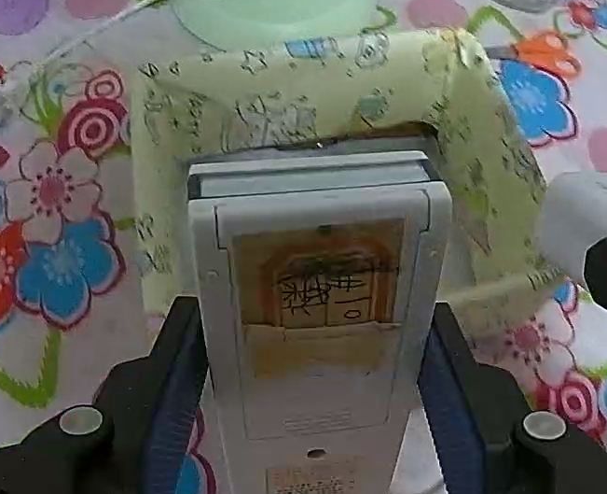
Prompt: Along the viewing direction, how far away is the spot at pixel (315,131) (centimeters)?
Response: 34.9 centimeters

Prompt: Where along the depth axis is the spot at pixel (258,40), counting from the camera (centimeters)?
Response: 40.5 centimeters

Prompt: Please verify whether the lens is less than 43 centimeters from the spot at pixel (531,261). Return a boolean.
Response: True

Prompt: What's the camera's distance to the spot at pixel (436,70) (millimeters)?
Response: 322 millimeters

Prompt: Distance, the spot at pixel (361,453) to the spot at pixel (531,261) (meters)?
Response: 0.182 meters

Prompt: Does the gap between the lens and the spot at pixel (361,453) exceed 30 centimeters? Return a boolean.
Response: False

